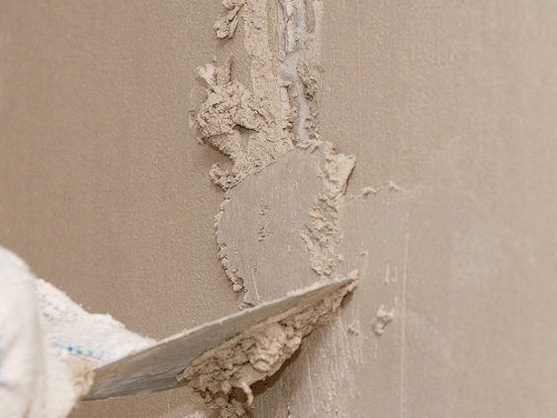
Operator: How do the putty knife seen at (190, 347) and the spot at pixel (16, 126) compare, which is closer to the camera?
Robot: In the depth comparison of the putty knife seen at (190, 347) and the spot at pixel (16, 126), the closer one is the putty knife seen at (190, 347).
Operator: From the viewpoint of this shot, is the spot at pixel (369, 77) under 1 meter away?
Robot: Yep
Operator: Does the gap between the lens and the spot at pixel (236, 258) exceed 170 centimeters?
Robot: Nope
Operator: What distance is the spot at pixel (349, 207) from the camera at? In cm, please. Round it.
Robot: The distance between the lens and the spot at pixel (349, 207) is 70 centimeters.
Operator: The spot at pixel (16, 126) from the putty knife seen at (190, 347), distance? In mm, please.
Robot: Measured in 3D, the distance from the spot at pixel (16, 126) to the putty knife seen at (190, 347) is 353 millimeters.
